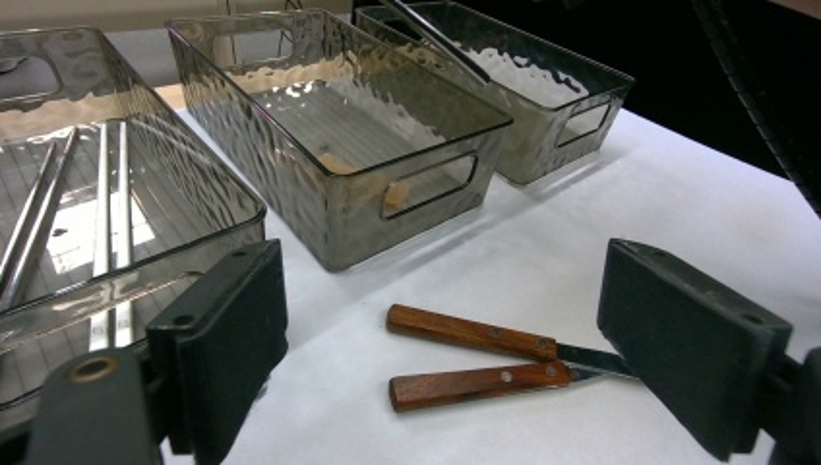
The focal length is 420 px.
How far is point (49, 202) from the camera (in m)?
0.277
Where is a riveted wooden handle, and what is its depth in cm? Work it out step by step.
Location: (411, 322)
Edges: (387, 316), (555, 353)
Apparent span = sqrt((555 - 387)^2 + (353 - 316)^2) = 172 px
Real span ≈ 9.7 cm
Distance = focal length * real span / apparent span = 420 * 9.7 / 172 = 23.7 cm
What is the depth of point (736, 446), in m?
0.067
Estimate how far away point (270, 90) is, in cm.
44.2
